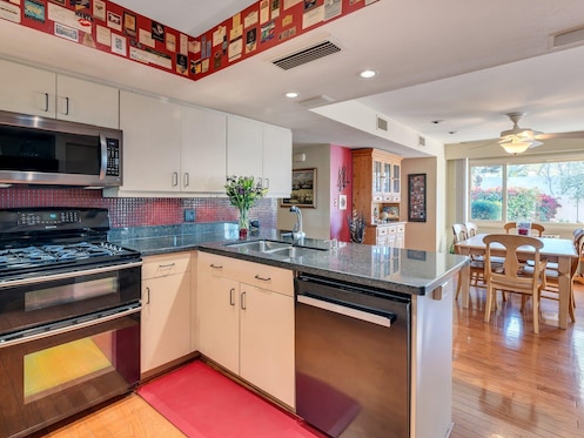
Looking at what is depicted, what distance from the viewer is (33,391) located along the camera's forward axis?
68.1 inches

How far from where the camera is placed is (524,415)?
7.15 ft

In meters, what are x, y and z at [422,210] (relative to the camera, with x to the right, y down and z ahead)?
(2.62, -0.17, 6.84)

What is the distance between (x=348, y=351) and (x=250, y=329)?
0.76 metres

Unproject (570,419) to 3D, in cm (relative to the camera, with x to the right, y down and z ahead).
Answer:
(170, 123, 215)

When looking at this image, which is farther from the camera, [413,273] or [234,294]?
[234,294]

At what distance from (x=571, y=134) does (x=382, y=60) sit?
3.29 metres

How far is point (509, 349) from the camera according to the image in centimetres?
313

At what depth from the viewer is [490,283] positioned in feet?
12.6

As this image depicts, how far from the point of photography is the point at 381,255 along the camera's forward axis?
2209 millimetres

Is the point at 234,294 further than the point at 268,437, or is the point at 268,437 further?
the point at 234,294

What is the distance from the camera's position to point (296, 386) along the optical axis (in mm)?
1959

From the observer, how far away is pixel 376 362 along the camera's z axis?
1594mm

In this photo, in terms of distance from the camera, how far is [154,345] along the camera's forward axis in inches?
92.1

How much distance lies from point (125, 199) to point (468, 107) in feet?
13.2

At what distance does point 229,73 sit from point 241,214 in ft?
4.45

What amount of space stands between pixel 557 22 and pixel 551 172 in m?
5.82

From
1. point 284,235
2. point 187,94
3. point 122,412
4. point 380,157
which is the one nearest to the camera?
point 122,412

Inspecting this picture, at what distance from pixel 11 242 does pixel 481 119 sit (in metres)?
5.44

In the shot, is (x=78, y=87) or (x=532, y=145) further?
(x=532, y=145)

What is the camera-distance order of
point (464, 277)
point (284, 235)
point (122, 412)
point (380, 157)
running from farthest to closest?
point (380, 157) → point (464, 277) → point (284, 235) → point (122, 412)

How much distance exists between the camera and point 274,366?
2.08m

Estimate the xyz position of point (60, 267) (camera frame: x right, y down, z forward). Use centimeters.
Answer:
(-132, 27, 179)
